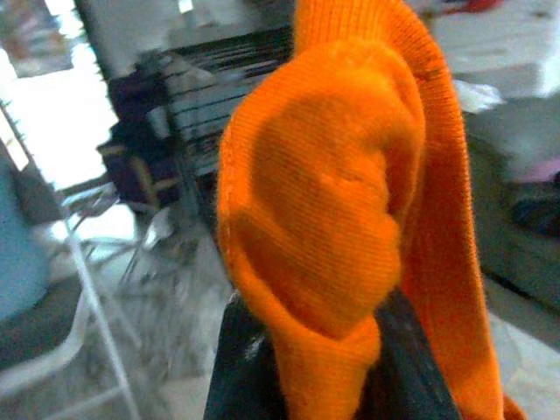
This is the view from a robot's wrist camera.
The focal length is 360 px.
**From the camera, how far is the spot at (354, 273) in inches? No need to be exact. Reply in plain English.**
That's 2 in.

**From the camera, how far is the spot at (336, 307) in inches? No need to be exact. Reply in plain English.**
That's 2 in.

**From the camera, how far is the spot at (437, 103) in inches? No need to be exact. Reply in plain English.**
That's 3 in.

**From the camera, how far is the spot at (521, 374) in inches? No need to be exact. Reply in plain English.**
That's 35 in.

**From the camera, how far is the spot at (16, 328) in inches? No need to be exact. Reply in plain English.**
That's 32 in.

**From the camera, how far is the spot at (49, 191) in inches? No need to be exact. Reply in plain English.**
That's 35 in.

